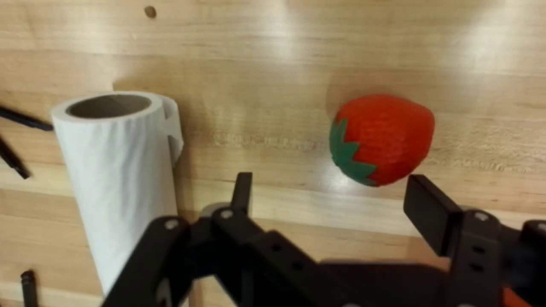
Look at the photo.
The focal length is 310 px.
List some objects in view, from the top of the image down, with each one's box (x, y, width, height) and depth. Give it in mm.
1. white paper towel roll: [52, 92, 131, 202]; 154 mm
2. red toy strawberry: [330, 95, 104, 91]; 137 mm
3. black pen: [0, 107, 53, 24]; 207 mm

